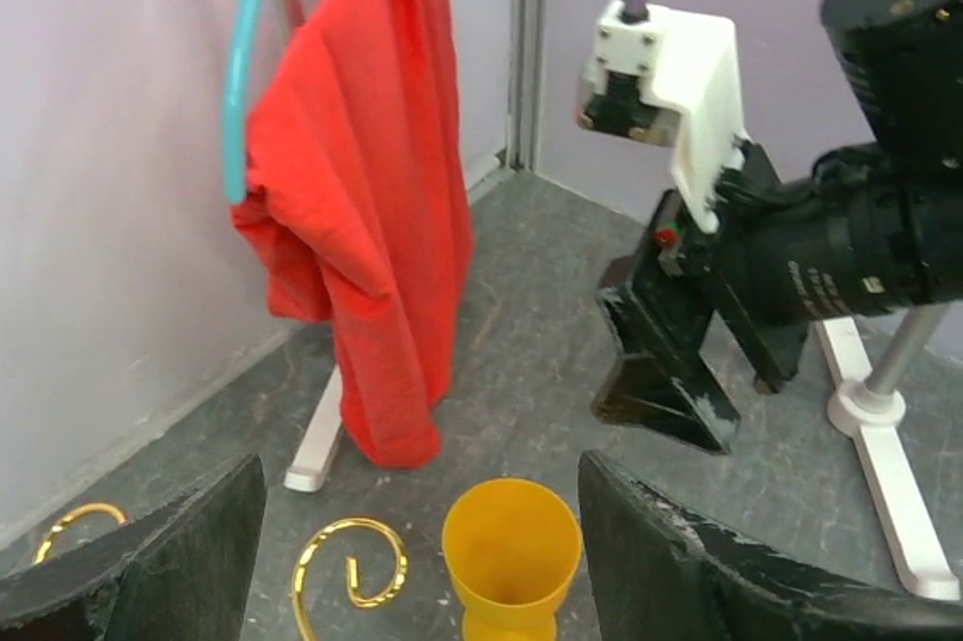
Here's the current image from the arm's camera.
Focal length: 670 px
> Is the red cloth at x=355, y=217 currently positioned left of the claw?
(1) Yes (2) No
1
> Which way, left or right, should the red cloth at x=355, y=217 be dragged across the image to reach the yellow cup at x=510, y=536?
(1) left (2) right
2
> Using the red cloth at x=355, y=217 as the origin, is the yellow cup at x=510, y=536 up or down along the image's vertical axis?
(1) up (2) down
2
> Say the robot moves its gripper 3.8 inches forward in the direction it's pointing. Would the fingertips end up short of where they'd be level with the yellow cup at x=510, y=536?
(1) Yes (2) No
1
